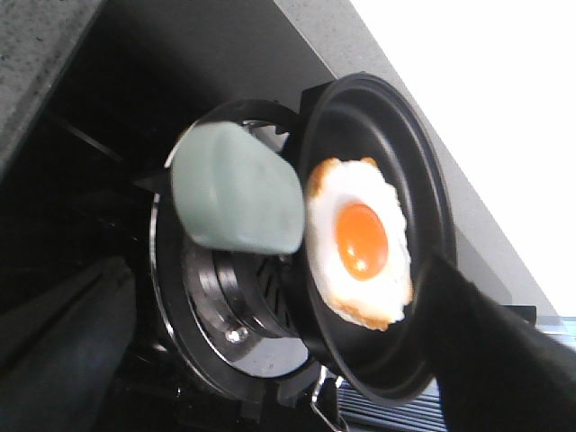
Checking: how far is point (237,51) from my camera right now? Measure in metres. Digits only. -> 0.285
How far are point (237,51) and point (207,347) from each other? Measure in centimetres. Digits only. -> 18.0
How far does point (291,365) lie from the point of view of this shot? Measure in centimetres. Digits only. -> 26.2
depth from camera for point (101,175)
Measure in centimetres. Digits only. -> 20.0
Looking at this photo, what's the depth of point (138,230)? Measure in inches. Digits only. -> 8.3
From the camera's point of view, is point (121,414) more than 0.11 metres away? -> Yes
